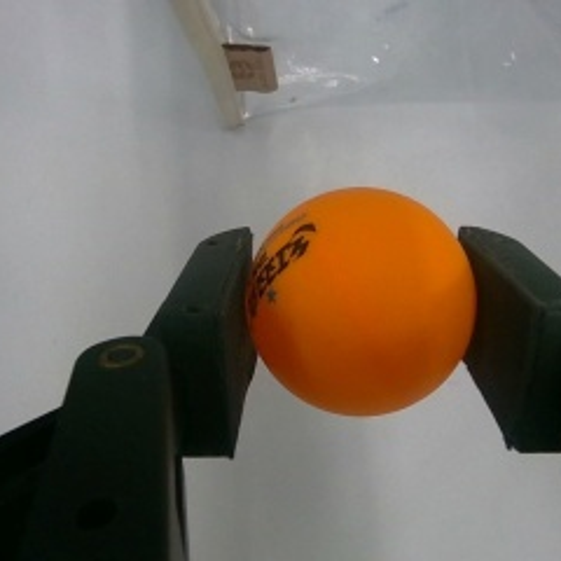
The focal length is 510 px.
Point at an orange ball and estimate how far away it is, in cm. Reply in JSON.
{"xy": [358, 309], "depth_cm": 8.0}
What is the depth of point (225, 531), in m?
0.224
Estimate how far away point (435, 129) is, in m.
0.231
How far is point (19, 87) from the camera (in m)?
0.251
